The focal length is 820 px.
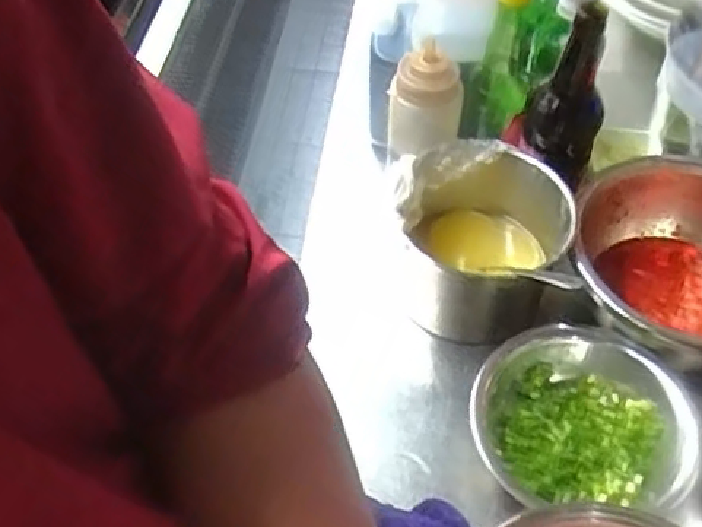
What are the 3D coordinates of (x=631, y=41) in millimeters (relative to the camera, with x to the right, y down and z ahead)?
(345, -274, 989)

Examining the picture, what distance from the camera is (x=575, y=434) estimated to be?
66.0 cm

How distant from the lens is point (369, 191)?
1765 millimetres

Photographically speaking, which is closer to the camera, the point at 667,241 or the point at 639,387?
the point at 639,387

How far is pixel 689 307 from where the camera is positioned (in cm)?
74.9

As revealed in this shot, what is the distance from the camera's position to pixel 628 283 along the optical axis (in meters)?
0.78

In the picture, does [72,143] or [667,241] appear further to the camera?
[667,241]

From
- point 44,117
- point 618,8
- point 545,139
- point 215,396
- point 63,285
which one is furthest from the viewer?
point 618,8

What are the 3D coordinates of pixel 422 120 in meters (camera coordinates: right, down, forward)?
(0.065, -0.130, 0.740)

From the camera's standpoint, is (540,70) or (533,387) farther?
(540,70)

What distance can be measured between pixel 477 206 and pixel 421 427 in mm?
243

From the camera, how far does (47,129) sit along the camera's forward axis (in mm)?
260

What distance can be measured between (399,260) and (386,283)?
60 millimetres

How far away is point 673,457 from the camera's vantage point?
637 millimetres

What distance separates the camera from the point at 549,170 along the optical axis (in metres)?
0.71

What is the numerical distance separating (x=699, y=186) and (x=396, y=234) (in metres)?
1.04

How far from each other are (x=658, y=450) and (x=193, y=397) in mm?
437

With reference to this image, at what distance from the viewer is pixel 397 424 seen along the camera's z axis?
2.254 feet

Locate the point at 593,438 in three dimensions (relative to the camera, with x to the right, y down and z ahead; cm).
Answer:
(19.6, 14.1, 65.5)

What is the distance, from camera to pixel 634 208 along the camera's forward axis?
777 millimetres

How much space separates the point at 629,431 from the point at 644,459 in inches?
0.95

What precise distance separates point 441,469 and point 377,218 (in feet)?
3.78

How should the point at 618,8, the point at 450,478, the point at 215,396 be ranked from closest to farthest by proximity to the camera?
the point at 215,396 → the point at 450,478 → the point at 618,8
